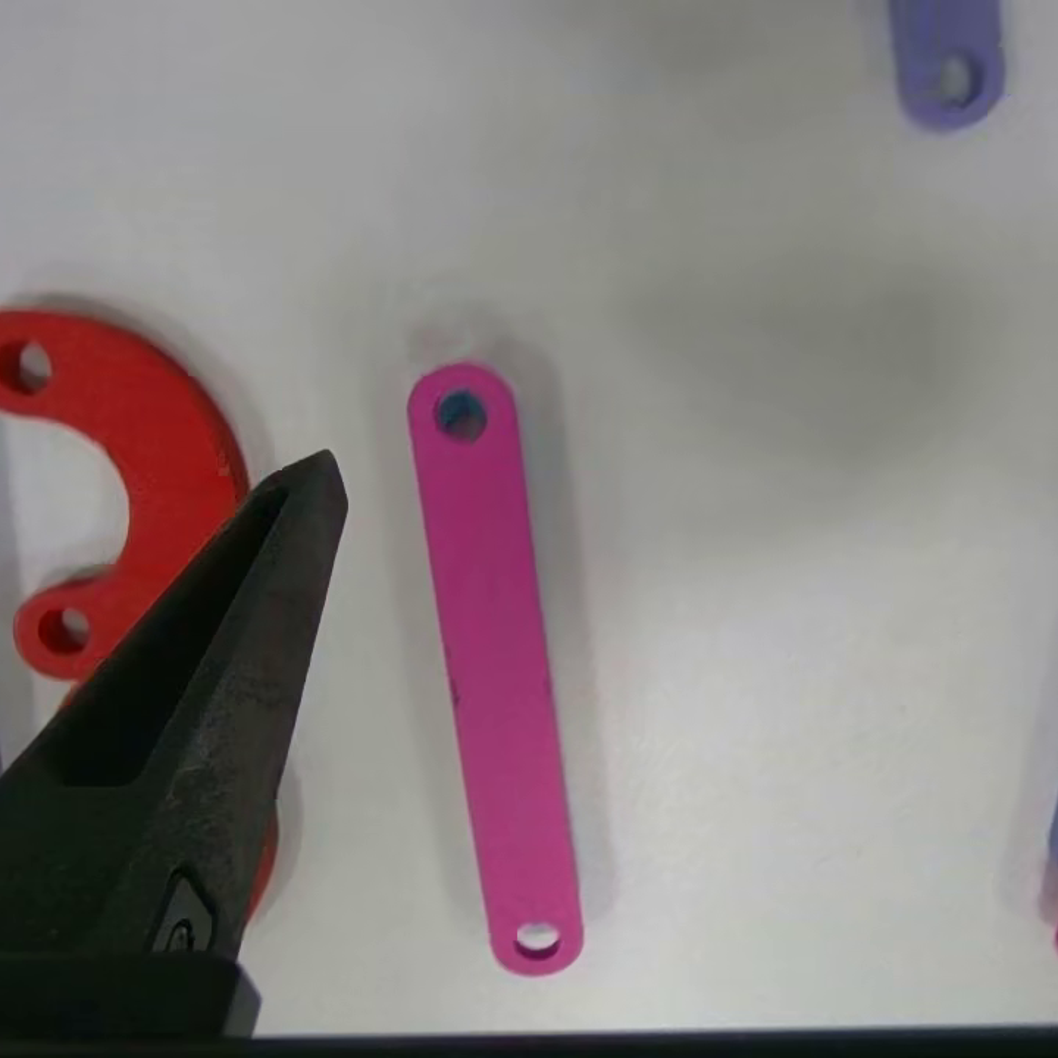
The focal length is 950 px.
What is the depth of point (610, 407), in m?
0.19
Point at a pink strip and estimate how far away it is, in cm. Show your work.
Pixel: (465, 431)
Edge pixels: (448, 676), (547, 662)
Apparent span = sqrt((547 - 448)**2 + (676 - 662)**2) = 100 px
Real span ~ 2.0 cm
Distance from the camera = focal length * real span / apparent span = 950 * 2.0 / 100 = 19.0 cm
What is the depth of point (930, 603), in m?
0.20
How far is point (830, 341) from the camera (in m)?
0.19
